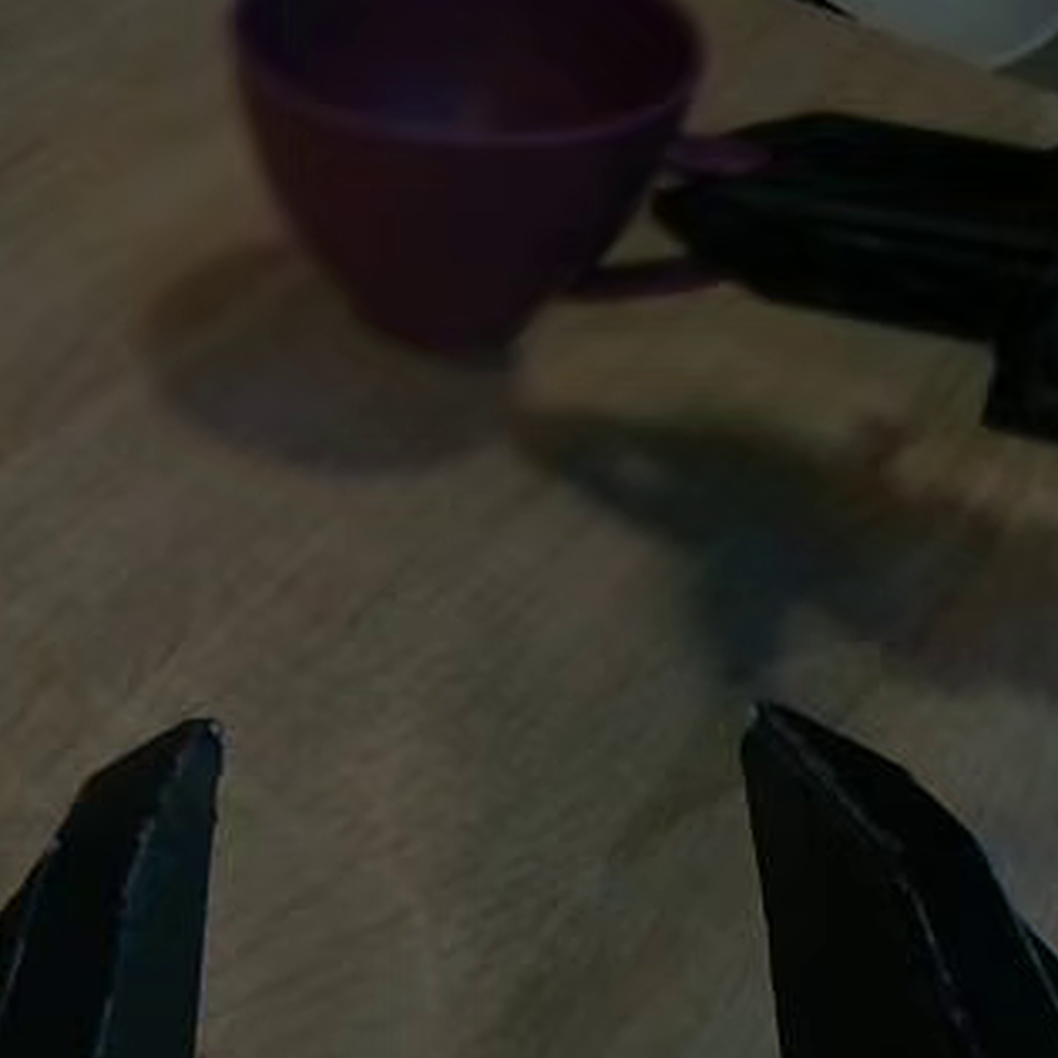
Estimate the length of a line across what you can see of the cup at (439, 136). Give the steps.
Real size ≈ 8.3 cm
Edge pixels: (275, 186), (702, 58)
Size in pixels = √((702 − 275)² + (186 − 58)²) = 446 px
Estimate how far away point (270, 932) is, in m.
0.241
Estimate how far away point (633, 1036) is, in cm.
23.2
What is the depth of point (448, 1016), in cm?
23.2
